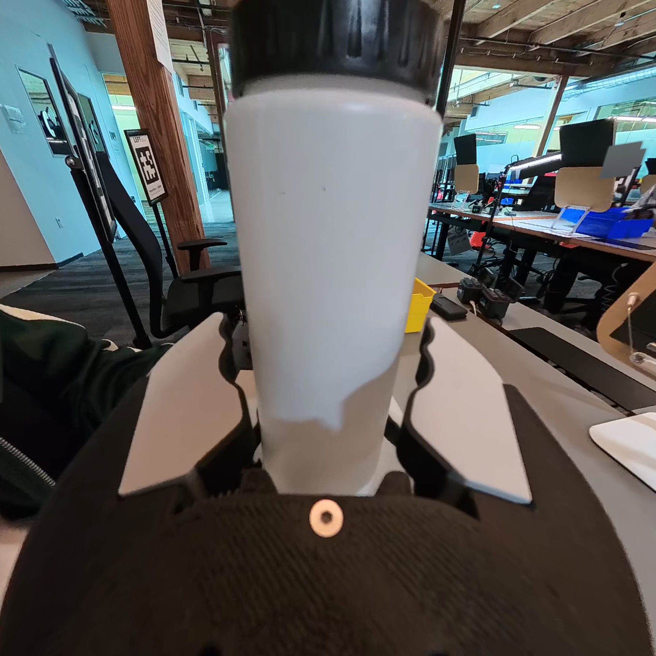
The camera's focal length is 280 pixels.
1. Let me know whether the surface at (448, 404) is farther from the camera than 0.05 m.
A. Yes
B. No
A. Yes
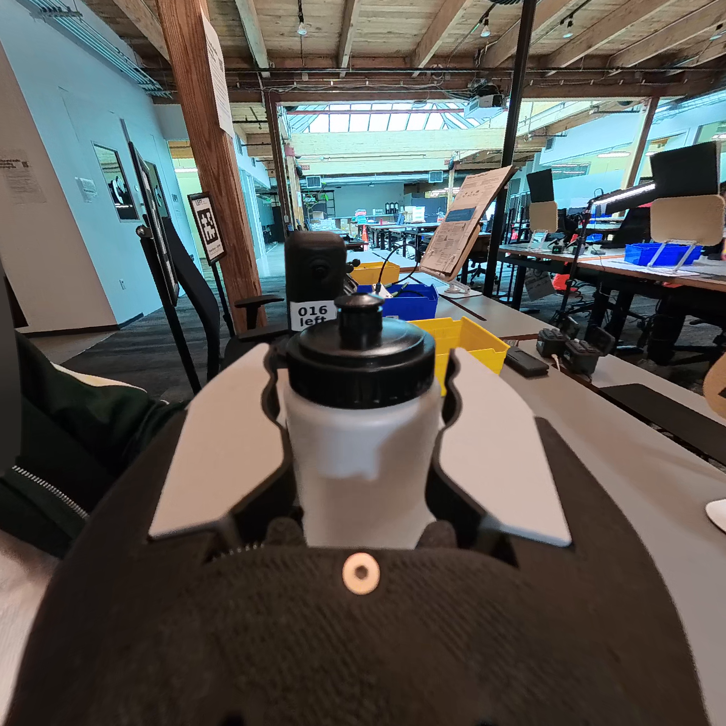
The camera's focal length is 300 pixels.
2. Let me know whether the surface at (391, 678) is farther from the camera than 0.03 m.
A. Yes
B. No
A. Yes
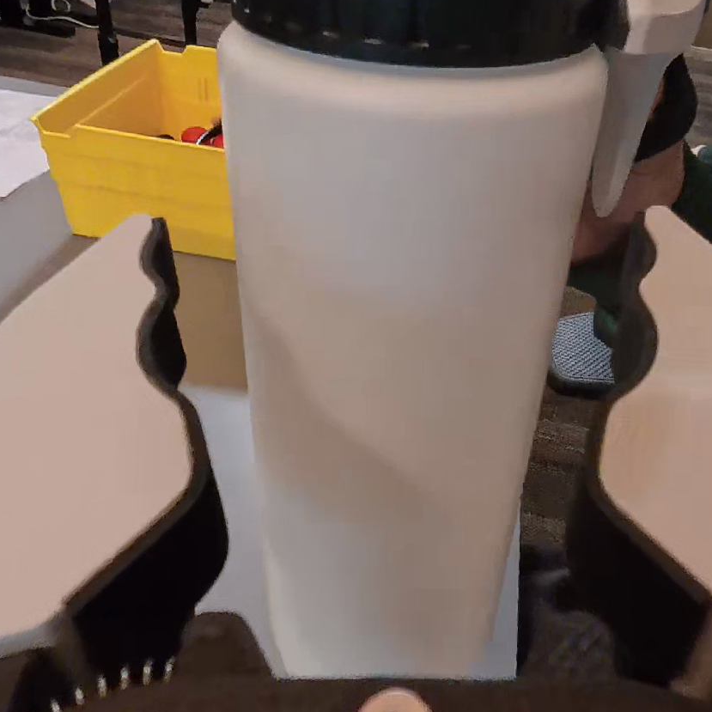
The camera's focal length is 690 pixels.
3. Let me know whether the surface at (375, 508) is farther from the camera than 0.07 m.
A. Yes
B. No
A. Yes
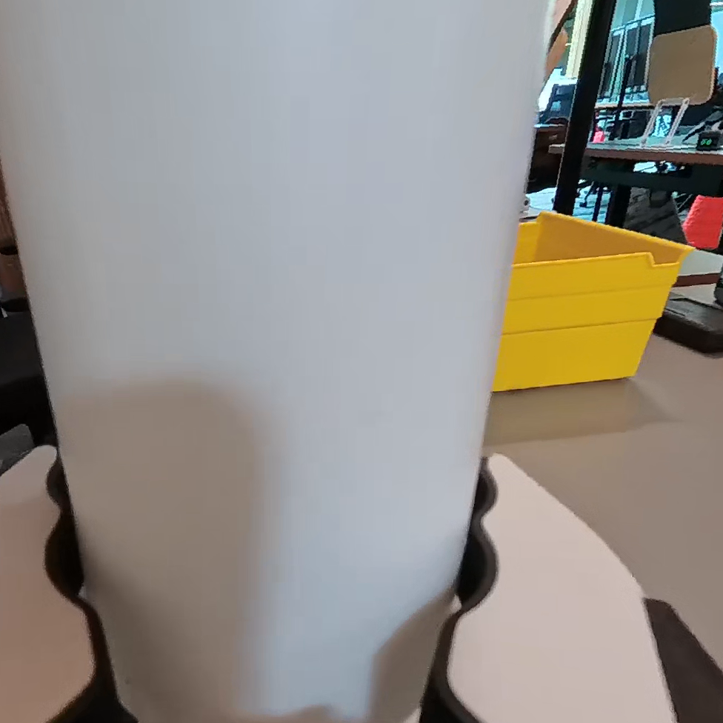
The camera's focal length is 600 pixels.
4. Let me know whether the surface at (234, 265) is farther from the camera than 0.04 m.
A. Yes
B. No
A. Yes
